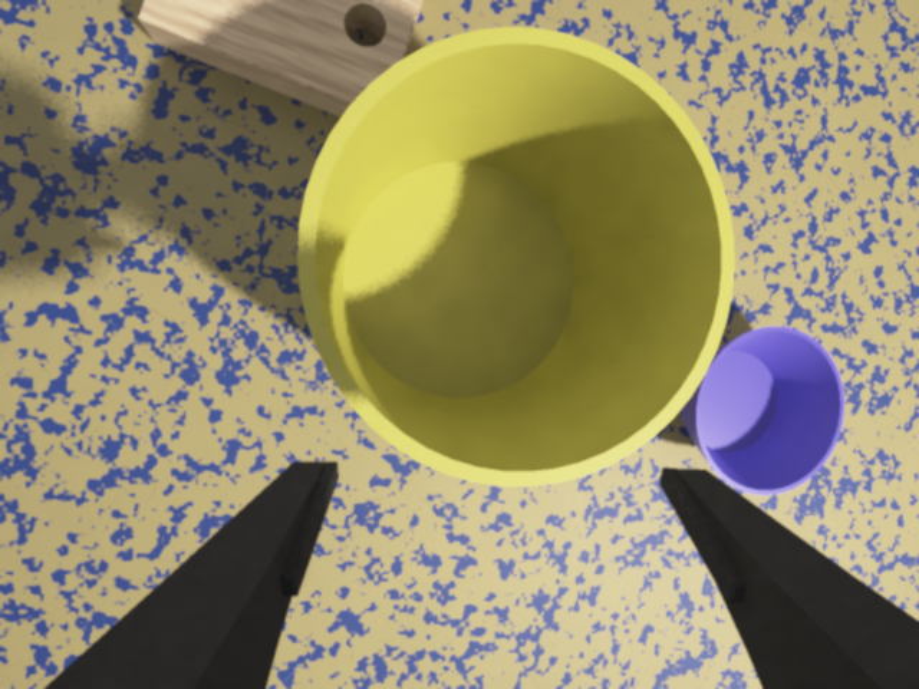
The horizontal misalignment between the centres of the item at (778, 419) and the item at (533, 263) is 13.3 cm.
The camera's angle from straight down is 12°.
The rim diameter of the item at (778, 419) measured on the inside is 6.5 cm.
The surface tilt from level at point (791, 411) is 67°.
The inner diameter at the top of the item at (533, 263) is 10.6 cm.
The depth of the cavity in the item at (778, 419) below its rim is 2.4 cm.
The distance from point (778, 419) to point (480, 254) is 15.5 cm.
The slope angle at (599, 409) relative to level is 88°.
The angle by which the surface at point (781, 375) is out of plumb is 24°.
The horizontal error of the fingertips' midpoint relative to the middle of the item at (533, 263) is 4.8 cm.
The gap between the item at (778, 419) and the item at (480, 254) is 4.4 cm.
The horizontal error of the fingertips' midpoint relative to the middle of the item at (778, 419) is 13.7 cm.
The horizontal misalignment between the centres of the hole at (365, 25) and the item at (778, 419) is 21.4 cm.
